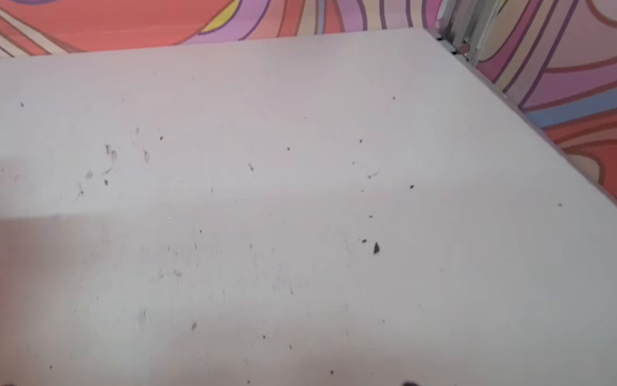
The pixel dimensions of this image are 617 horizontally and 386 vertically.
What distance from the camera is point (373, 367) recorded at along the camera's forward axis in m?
0.187

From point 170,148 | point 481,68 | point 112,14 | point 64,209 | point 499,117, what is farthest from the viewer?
point 481,68

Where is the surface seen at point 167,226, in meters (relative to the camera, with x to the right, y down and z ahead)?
(-0.083, 0.019, 0.220)

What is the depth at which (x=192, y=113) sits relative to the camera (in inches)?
11.70

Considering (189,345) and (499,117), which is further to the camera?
(499,117)

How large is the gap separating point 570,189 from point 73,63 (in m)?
0.391

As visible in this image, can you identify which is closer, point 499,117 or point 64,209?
point 64,209

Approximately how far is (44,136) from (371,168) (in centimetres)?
23.6

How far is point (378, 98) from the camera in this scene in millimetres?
337

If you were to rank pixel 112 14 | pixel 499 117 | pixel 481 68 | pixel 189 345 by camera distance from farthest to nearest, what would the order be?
pixel 481 68 > pixel 112 14 > pixel 499 117 > pixel 189 345

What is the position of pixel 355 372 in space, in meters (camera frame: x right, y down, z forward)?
(0.018, 0.073, 0.184)

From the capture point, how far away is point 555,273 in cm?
24.1

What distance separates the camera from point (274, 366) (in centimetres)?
17.9

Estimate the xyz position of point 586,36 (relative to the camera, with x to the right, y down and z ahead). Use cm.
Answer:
(20.7, -11.6, 37.2)

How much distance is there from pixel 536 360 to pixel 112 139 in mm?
267

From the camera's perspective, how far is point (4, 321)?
16.4 centimetres

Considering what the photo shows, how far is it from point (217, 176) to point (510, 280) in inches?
6.54

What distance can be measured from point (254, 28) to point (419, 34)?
163 millimetres

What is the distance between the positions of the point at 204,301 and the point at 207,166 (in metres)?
0.097

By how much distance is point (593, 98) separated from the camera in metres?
0.373

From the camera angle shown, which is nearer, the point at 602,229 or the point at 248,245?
the point at 248,245

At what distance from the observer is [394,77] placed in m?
0.362

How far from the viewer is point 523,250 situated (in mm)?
248
